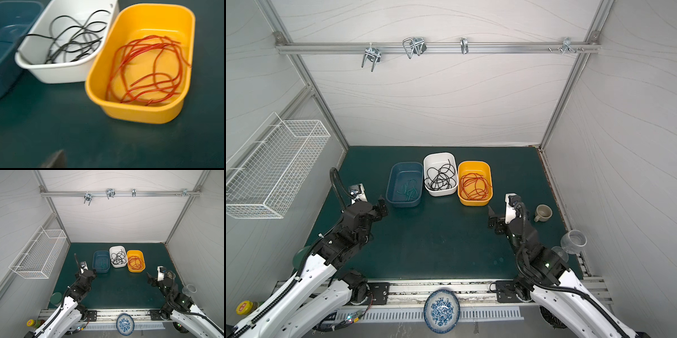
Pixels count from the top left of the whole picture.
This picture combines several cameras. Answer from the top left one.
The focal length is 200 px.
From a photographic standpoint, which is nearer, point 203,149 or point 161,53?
point 203,149

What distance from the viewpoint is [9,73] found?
0.44m

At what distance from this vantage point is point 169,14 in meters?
0.42

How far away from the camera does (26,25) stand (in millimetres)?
574

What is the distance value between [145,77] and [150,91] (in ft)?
0.13

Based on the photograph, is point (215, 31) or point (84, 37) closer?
point (215, 31)

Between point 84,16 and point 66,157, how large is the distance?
333mm

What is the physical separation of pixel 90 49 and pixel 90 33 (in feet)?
0.17

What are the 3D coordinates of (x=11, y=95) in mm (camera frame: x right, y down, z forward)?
(-181, 15, 452)

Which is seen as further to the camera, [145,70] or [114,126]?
[145,70]

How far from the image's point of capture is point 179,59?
388 mm

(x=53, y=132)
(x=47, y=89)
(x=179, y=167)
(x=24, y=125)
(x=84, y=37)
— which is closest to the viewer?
(x=179, y=167)

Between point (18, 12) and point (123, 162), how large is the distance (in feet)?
1.46

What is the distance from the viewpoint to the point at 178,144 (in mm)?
308

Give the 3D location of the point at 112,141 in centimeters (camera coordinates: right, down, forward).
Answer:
(0.5, 8.2, 34.2)

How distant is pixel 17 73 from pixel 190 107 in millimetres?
344

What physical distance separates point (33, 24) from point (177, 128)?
1.165ft

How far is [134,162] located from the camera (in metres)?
0.32

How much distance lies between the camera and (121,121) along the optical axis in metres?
0.36

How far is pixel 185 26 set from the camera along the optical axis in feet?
1.33

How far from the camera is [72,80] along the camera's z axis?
0.41m

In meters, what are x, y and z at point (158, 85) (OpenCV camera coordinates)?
(0.089, 0.002, 0.372)

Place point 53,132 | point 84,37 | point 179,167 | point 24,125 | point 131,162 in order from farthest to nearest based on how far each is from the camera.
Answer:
point 84,37, point 24,125, point 53,132, point 131,162, point 179,167
